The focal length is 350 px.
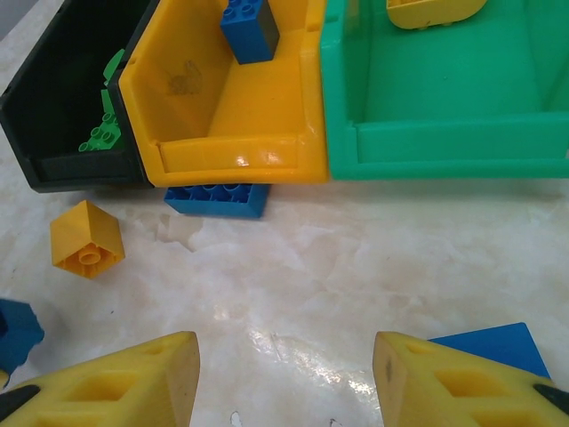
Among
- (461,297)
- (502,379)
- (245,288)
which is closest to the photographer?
(502,379)

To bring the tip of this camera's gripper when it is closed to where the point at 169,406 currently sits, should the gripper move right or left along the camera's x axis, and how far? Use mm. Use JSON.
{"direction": "left", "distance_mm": 24}

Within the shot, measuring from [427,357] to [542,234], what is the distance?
0.136 m

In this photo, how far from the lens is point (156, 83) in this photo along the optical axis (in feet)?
0.723

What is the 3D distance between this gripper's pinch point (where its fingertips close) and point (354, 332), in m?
0.093

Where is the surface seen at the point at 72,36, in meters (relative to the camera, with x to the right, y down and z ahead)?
(-0.181, -0.154, 0.295)

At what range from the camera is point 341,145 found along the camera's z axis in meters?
0.176

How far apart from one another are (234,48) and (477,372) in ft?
0.942

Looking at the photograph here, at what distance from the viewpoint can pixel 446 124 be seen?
16.1cm

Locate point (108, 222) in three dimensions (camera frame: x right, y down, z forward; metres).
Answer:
(-0.130, 0.004, 0.256)

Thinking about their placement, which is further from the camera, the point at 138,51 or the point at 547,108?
the point at 138,51

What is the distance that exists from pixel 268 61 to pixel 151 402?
0.920 ft

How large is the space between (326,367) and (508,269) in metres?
0.100

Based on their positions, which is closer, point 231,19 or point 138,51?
point 138,51

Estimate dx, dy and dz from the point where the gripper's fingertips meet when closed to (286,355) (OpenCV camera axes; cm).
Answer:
(0.0, 3.7, 8.9)

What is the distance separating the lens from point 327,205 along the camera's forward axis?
0.215 metres

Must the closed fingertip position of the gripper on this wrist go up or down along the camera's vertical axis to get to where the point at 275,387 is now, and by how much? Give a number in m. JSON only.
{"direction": "down", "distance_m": 0.051}

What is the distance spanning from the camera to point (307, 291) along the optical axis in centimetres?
19.5

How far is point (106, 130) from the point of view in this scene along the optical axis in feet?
0.962

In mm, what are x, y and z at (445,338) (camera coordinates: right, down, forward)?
(63, 48, 137)

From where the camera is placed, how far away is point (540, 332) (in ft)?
0.496

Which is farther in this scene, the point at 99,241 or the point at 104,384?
the point at 99,241

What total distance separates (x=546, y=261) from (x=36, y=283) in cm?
33.5

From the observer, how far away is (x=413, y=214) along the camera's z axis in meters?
0.194

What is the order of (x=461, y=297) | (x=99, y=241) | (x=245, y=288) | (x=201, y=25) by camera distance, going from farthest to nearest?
(x=201, y=25) → (x=99, y=241) → (x=245, y=288) → (x=461, y=297)

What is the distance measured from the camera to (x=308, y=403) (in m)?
0.169

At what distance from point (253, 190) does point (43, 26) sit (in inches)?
20.37
